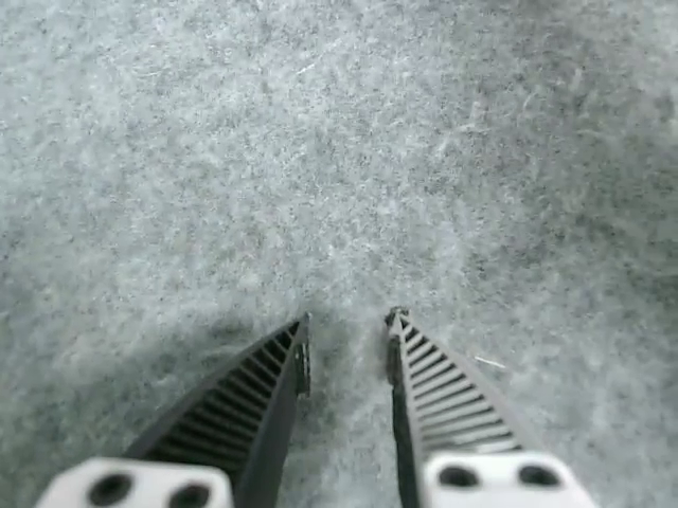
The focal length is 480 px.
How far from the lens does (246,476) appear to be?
0.078 m

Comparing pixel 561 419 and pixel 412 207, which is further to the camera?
pixel 412 207

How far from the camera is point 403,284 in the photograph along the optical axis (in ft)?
0.523

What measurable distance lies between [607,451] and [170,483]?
0.123 metres

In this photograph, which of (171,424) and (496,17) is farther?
(496,17)

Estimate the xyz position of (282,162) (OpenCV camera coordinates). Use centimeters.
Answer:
(-2.1, -3.4, 18.0)

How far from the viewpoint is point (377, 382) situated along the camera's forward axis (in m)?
0.148

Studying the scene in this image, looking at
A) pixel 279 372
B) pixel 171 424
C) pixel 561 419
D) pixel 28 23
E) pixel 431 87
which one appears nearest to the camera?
pixel 171 424

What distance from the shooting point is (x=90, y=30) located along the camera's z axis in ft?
0.697

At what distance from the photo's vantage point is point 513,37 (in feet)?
0.649

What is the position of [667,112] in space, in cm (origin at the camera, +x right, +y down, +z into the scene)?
(12.3, -5.3, 17.9)

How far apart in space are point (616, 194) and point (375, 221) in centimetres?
8.4

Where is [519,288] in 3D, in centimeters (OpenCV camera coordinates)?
(5.9, 1.1, 15.7)

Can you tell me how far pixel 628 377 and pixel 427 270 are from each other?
0.221 ft

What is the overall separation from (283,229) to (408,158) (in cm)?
5.4

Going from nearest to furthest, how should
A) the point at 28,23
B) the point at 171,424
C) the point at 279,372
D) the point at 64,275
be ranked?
the point at 171,424 < the point at 279,372 < the point at 64,275 < the point at 28,23

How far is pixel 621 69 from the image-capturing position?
188 millimetres

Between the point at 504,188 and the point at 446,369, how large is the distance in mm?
91

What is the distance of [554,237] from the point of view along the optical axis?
16.3 cm

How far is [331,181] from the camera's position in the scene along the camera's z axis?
17.6 centimetres

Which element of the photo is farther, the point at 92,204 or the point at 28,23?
the point at 28,23

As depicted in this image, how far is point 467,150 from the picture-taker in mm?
178

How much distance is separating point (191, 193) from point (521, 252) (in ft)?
0.390
